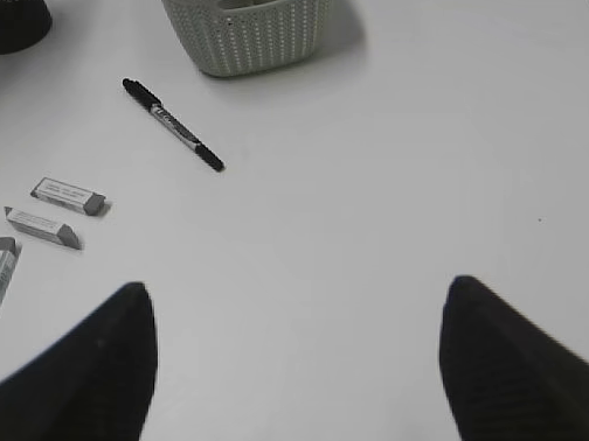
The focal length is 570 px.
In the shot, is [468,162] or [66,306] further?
[468,162]

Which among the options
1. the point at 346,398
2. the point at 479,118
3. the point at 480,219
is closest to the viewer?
the point at 346,398

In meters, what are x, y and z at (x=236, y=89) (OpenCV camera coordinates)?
(-0.051, -0.116, 0.505)

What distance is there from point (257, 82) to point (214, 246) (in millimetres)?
176

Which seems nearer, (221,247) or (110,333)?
(110,333)

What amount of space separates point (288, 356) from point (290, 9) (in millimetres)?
289

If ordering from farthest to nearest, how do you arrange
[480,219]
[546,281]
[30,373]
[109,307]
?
[480,219] → [546,281] → [109,307] → [30,373]

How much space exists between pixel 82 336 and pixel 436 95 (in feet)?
1.43

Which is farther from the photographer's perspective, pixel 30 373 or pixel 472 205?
pixel 472 205

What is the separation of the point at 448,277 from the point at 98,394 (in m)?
0.32

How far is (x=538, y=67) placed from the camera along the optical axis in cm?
49.4

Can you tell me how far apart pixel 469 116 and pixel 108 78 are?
322 mm

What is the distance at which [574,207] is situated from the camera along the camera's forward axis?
407 millimetres

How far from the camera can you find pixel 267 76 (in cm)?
51.3

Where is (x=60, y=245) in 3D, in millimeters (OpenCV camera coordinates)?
(-169, 18, 420)

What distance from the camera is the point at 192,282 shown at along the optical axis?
394mm

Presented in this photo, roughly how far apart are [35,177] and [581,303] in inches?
16.05

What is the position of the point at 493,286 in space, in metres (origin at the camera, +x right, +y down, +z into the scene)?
(0.130, 0.043, 0.376)

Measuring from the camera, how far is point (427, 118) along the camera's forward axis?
1.537ft

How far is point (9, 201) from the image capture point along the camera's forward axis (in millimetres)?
448

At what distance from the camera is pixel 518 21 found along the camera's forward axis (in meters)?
0.53

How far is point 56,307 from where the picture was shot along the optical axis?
39.1 centimetres

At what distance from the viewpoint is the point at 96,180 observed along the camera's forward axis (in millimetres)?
454
